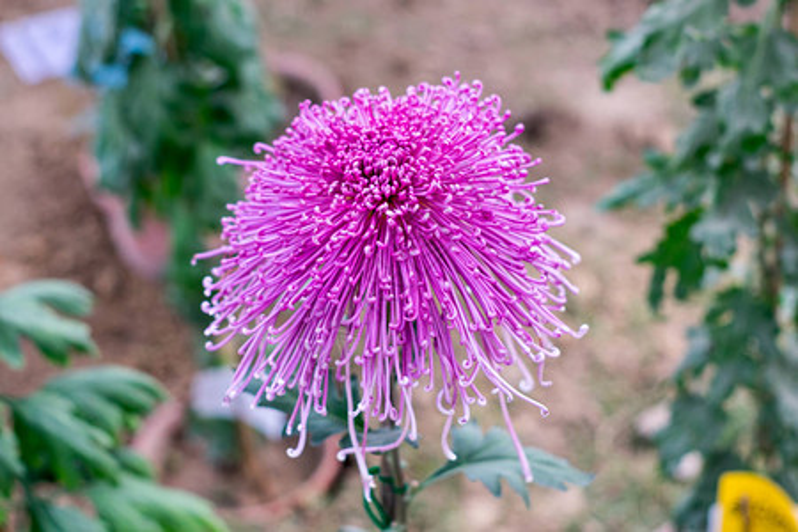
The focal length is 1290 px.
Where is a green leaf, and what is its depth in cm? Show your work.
Pixel: (502, 463)
Edge pixels: (453, 451), (591, 477)
Apparent size = √((591 − 453)² + (477 − 451)²) = 140 px
Actual size ≈ 5.2 cm
Distance = focal length × actual size / apparent size = 1290 × 5.2 / 140 = 47.9 cm
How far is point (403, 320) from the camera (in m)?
0.421
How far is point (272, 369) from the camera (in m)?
0.431
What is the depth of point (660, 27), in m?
0.599
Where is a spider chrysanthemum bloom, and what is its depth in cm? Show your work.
Pixel: (391, 259)
Edge pixels: (213, 344), (543, 181)
Apparent size = √((543 − 213)² + (344 − 181)²) = 368 px
Actual size ≈ 12.4 cm
Distance = focal length × actual size / apparent size = 1290 × 12.4 / 368 = 43.5 cm
